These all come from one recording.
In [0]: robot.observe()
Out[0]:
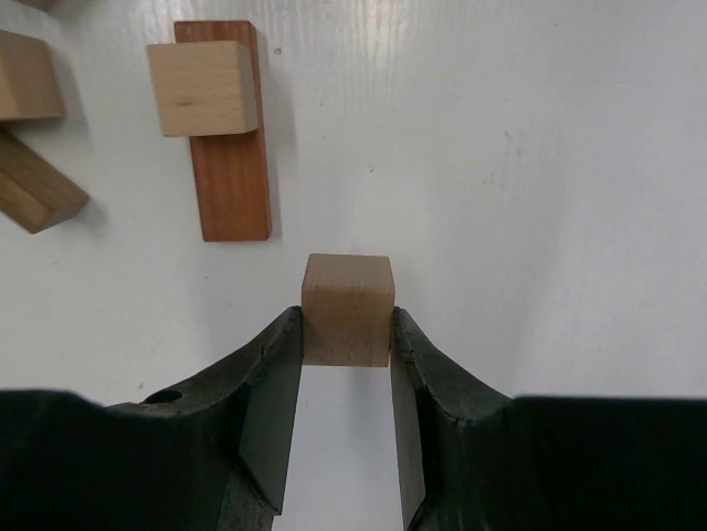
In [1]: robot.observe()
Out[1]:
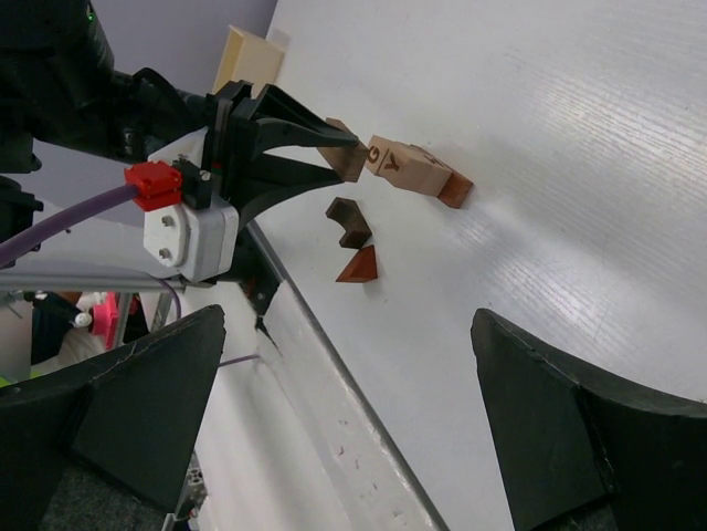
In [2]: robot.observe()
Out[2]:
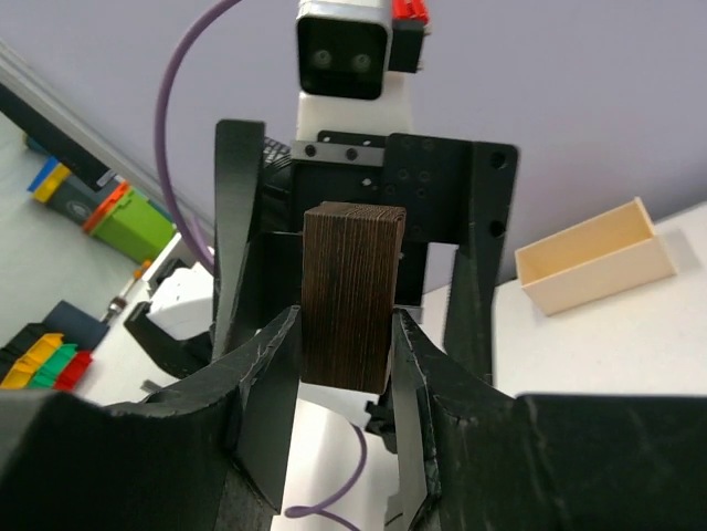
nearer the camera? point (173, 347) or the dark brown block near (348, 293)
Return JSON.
{"answer": "dark brown block near (348, 293)"}

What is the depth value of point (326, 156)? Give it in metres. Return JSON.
{"answer_m": 0.209}

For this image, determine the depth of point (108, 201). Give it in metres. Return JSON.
{"answer_m": 2.490}

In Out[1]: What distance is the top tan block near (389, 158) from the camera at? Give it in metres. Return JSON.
{"answer_m": 0.393}

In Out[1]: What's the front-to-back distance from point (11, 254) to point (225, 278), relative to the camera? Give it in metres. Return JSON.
{"answer_m": 0.553}

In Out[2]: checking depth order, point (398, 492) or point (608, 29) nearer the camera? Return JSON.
{"answer": "point (608, 29)"}

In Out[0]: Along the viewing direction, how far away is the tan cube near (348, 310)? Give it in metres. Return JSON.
{"answer_m": 0.140}

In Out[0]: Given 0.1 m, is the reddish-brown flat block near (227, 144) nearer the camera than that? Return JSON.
{"answer": false}

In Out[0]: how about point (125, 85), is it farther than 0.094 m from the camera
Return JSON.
{"answer": true}

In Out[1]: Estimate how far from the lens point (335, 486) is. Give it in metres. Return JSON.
{"answer_m": 0.551}

